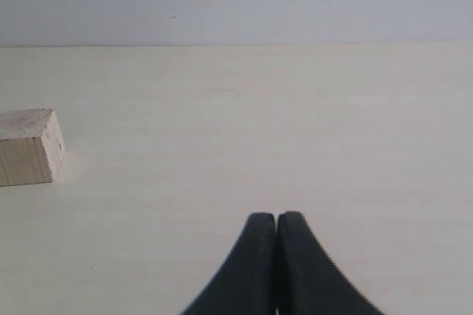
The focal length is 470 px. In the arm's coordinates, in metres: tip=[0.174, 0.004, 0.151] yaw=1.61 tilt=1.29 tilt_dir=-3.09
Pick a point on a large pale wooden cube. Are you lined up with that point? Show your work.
Large pale wooden cube: at (23, 144)
Spot straight below the gripper: below the picture
Error right in the picture ~ -0.210 m
Error up in the picture ~ 0.232 m
Picture right, in the arm's axes = (cos(yaw), sin(yaw)) = (cos(1.61), sin(1.61)) = (-0.039, 0.999)
Picture up, in the arm's axes = (-sin(yaw), cos(yaw)) = (-0.999, -0.039)
Move = error right * picture right + error up * picture up = -0.210 * (-0.039, 0.999) + 0.232 * (-0.999, -0.039) = (-0.224, -0.219) m
New position = tip + move = (0.174, 0.004) + (-0.224, -0.219) = (-0.050, -0.215) m
Distance to move = sqrt((-0.224)**2 + (-0.219)**2) = 0.313 m
Lined up (within 0.02 m)? 0.313 >= 0.02, so no
